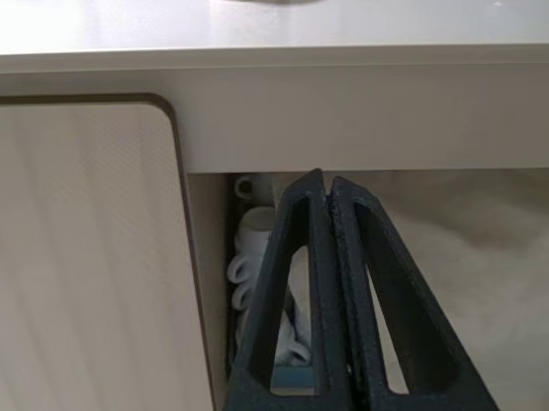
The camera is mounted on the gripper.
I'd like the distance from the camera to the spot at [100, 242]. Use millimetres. 537 millimetres.
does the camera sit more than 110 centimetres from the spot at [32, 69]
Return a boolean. False
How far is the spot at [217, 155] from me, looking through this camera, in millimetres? 504 millimetres.
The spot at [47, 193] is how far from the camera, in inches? 20.0 inches.
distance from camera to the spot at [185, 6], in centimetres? 50.6 centimetres.
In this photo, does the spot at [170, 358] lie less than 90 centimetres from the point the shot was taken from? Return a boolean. True
